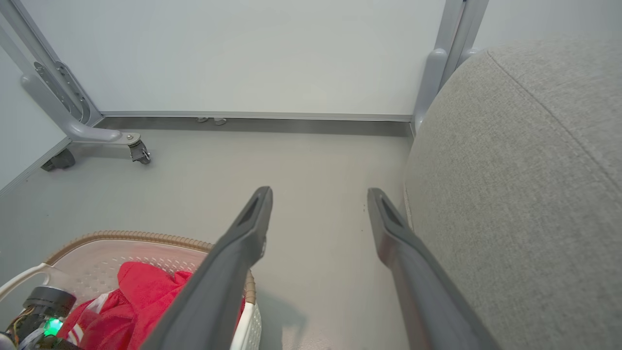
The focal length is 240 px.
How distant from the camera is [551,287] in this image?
0.117 metres

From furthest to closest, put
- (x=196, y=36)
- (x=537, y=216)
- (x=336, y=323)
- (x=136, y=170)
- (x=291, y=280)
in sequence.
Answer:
(x=136, y=170) > (x=196, y=36) > (x=291, y=280) > (x=336, y=323) > (x=537, y=216)

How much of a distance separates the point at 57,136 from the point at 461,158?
35.13 inches

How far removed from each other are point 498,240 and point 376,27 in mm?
469

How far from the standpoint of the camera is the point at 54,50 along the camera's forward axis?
0.590 metres

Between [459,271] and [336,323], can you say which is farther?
[336,323]

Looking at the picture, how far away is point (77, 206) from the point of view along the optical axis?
0.565 meters

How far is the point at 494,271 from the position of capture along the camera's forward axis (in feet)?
0.497

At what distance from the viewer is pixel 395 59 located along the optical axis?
51.3 cm

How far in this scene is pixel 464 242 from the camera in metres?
0.189

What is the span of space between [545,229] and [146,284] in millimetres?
426

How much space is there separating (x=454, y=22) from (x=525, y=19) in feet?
0.429

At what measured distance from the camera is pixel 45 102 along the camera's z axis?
0.550 m

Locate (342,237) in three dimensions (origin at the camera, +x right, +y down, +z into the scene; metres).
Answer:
(0.062, 0.121, 0.458)

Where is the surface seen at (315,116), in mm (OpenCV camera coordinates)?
(12, -155, 641)

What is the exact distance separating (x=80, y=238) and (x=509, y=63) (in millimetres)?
539

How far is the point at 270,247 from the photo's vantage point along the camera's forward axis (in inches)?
17.80

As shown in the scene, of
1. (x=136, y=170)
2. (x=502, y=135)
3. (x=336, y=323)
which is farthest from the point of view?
(x=136, y=170)

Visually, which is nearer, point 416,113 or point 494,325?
point 494,325

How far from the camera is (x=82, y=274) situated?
32.4 cm

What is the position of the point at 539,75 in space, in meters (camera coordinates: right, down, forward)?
(0.184, -0.080, 0.183)

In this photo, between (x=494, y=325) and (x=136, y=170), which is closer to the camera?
(x=494, y=325)

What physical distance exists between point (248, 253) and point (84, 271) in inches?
15.77
